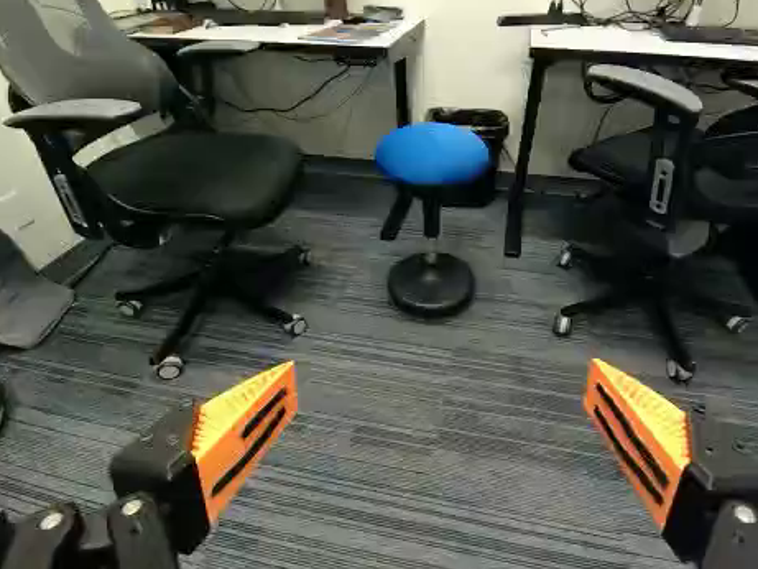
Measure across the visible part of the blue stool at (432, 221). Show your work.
Real size ≈ 61.6 cm
Edges: (432, 122), (432, 316)
Size in pixels = 316 − 122 = 194 px
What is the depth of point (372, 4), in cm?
168.0
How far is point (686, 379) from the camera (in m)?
1.156
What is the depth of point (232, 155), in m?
1.114
